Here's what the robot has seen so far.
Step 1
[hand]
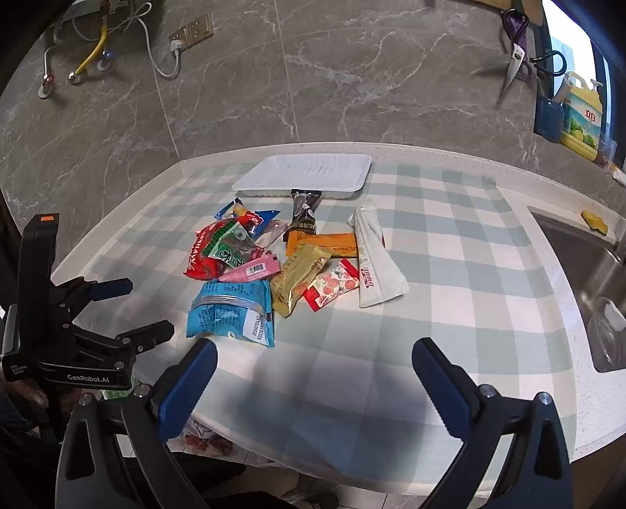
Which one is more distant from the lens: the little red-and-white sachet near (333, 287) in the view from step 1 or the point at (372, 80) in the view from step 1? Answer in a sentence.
Between the little red-and-white sachet near (333, 287) in the view from step 1 and the point at (372, 80) in the view from step 1, the object deeper in the scene is the point at (372, 80) in the view from step 1.
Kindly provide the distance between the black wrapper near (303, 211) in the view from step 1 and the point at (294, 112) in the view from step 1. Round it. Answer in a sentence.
The segment joining the black wrapper near (303, 211) in the view from step 1 and the point at (294, 112) in the view from step 1 has a length of 13 inches.
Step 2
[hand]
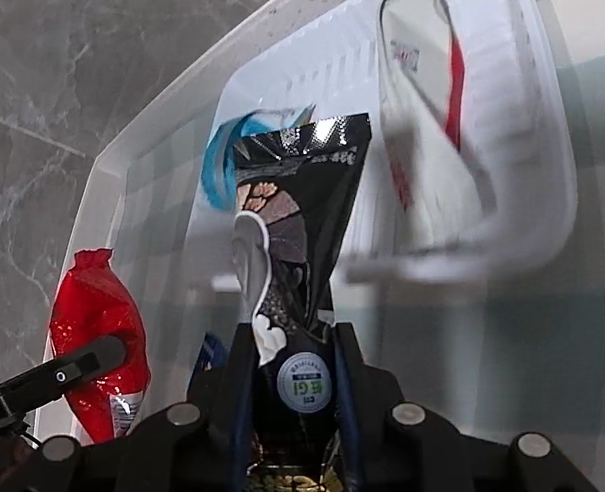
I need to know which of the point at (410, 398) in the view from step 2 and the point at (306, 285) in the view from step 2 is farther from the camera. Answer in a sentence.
Seen from the camera, of the point at (410, 398) in the view from step 2 and the point at (306, 285) in the view from step 2 the further one is the point at (410, 398) in the view from step 2.
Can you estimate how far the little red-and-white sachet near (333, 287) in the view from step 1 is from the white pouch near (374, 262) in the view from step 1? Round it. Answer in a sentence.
The Euclidean distance from the white pouch near (374, 262) in the view from step 1 to the little red-and-white sachet near (333, 287) in the view from step 1 measures 2 inches.
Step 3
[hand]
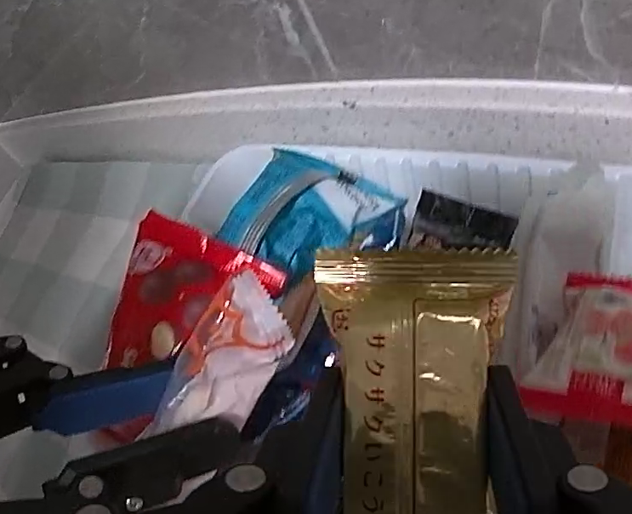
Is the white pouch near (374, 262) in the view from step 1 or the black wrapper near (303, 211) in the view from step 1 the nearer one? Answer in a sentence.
Of the white pouch near (374, 262) in the view from step 1 and the black wrapper near (303, 211) in the view from step 1, the camera is closer to the white pouch.
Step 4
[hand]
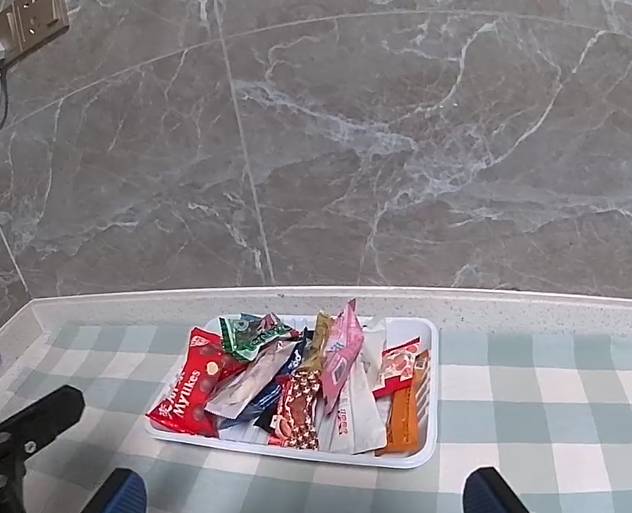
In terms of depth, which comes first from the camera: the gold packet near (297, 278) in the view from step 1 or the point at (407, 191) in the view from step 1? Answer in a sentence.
Of the gold packet near (297, 278) in the view from step 1 and the point at (407, 191) in the view from step 1, nearest the camera position is the gold packet near (297, 278) in the view from step 1.
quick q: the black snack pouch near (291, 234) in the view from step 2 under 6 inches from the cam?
yes
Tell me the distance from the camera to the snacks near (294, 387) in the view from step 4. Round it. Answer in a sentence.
Measured from the camera, the snacks near (294, 387) in the view from step 4 is 14 inches away.
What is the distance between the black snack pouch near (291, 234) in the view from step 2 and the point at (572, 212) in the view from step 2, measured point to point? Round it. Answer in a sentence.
Measured in 3D, the distance from the black snack pouch near (291, 234) in the view from step 2 to the point at (572, 212) in the view from step 2 is 4 inches.
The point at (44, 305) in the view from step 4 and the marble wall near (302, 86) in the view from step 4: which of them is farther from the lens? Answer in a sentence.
Between the marble wall near (302, 86) in the view from step 4 and the point at (44, 305) in the view from step 4, the one that lies farther from the camera is the point at (44, 305) in the view from step 4.
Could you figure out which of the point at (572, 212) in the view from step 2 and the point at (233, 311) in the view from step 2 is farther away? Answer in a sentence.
Of the point at (572, 212) in the view from step 2 and the point at (233, 311) in the view from step 2, the more remote from the camera is the point at (233, 311) in the view from step 2.
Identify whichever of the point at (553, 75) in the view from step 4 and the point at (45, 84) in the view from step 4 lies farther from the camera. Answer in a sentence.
Of the point at (553, 75) in the view from step 4 and the point at (45, 84) in the view from step 4, the more remote from the camera is the point at (45, 84) in the view from step 4.
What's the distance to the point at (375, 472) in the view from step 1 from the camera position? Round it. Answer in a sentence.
The estimated depth of the point at (375, 472) in the view from step 1 from the camera is 5 inches.
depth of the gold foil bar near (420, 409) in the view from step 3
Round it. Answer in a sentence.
The camera sees the gold foil bar near (420, 409) in the view from step 3 at a depth of 4 inches.
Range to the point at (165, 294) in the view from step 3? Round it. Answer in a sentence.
The image puts the point at (165, 294) in the view from step 3 at a depth of 8 inches.
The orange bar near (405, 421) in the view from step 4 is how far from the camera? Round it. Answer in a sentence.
The image puts the orange bar near (405, 421) in the view from step 4 at a depth of 13 inches.
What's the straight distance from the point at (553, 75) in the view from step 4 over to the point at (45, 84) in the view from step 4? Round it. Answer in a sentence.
The point at (553, 75) in the view from step 4 and the point at (45, 84) in the view from step 4 are 22 inches apart.
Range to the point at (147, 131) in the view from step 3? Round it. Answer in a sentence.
From where the picture was taken, the point at (147, 131) in the view from step 3 is about 14 inches away.
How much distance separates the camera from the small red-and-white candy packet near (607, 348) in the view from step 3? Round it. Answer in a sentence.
From where the picture was taken, the small red-and-white candy packet near (607, 348) in the view from step 3 is about 5 inches away.
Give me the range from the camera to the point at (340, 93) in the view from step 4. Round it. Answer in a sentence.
The image puts the point at (340, 93) in the view from step 4 at a depth of 15 inches.
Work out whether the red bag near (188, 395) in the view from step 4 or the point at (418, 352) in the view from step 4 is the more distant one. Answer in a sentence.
Of the pair the red bag near (188, 395) in the view from step 4 and the point at (418, 352) in the view from step 4, the one farther out is the point at (418, 352) in the view from step 4.
